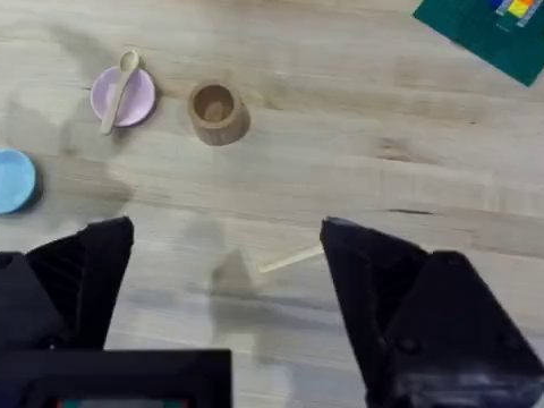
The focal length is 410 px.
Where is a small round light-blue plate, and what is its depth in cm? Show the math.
Location: (2, 179)
Edge pixels: (3, 149), (3, 212)
Span in pixels = 212 − 149 = 63 px
True span ≈ 7.7 cm
Distance from the camera = focal length × true span / span in pixels = 410 × 7.7 / 63 = 50.1 cm
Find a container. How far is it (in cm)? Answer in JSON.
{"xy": [217, 112], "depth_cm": 47.8}
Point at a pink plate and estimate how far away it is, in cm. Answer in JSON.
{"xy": [137, 103], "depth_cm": 50.3}
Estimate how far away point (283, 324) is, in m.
0.45
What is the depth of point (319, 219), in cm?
47.1
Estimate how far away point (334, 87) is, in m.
0.50
